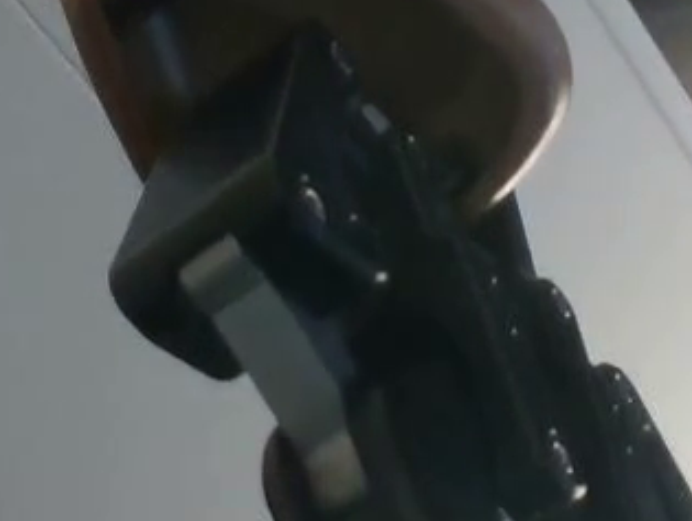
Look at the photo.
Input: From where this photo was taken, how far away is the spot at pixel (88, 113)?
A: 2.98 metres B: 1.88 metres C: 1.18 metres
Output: C
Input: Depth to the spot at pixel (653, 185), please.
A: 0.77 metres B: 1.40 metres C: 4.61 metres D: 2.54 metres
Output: B
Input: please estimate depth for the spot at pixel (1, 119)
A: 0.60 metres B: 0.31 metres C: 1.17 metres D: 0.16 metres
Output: C
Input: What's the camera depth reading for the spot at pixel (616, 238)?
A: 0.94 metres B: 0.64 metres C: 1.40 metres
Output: C
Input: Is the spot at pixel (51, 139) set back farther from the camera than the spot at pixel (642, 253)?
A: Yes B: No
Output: B
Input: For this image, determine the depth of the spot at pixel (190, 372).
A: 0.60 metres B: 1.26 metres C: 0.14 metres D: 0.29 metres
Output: B
